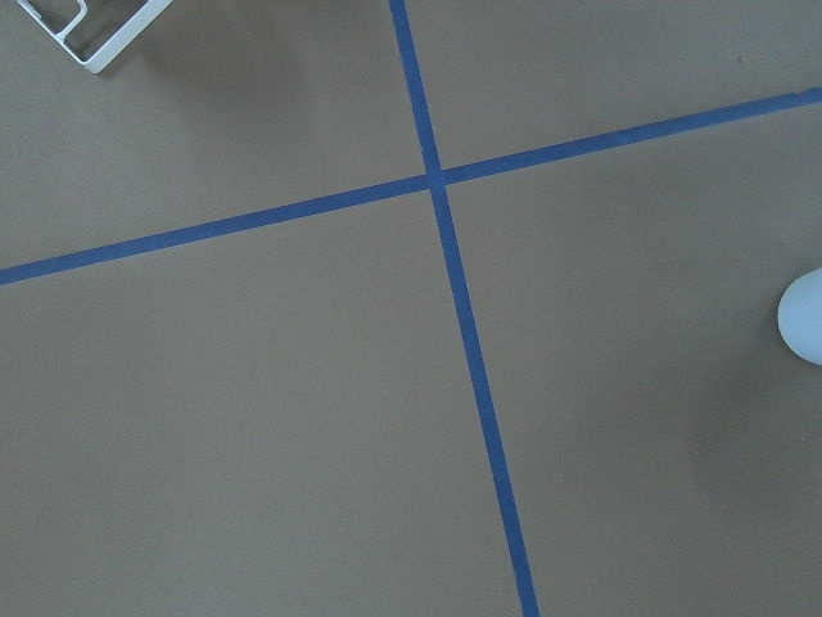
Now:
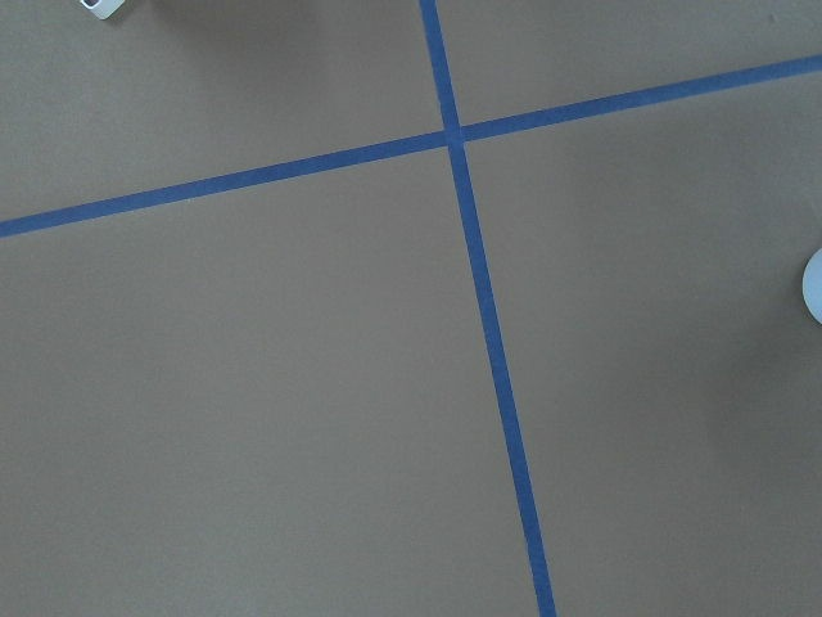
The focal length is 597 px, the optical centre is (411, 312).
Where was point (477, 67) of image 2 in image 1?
[456, 112]
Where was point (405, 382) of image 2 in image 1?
[393, 419]
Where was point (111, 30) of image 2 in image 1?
[103, 83]
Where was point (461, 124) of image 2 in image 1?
[442, 167]
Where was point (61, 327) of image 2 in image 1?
[58, 371]
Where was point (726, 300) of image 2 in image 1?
[704, 332]
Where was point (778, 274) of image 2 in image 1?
[754, 306]
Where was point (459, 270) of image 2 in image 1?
[443, 309]
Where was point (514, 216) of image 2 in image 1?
[496, 255]
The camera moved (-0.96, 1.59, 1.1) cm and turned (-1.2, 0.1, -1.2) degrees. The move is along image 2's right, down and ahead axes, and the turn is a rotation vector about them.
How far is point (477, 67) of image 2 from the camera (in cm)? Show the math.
Same point in image 1: (456, 112)
Lens distortion: small
Without the rotation = (456, 112) rotated by (1.2, -0.1, 1.2) degrees = (460, 99)
Parallax in y = 99 - 67 = 32 px
Pixels from centre = 99 - 312 = -213 px
Depth = (focal length * move down - pixels from centre * move ahead) / parallax = (597 * 1.59 - (-213) * 1.1) / 32 = (949.23 - (-234.3)) / 32 = 1183.53 / 32 = 37.0 cm
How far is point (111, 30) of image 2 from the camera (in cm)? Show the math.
Same point in image 1: (103, 83)
Lens distortion: small
Without the rotation = (103, 83) rotated by (1.2, -0.1, 1.2) degrees = (104, 62)
Parallax in y = 62 - 30 = 32 px
Pixels from centre = 62 - 312 = -250 px
Depth = (focal length * move down - pixels from centre * move ahead) / parallax = (597 * 1.59 - (-250) * 1.1) / 32 = (949.23 - (-275)) / 32 = 1224.23 / 32 = 38.3 cm
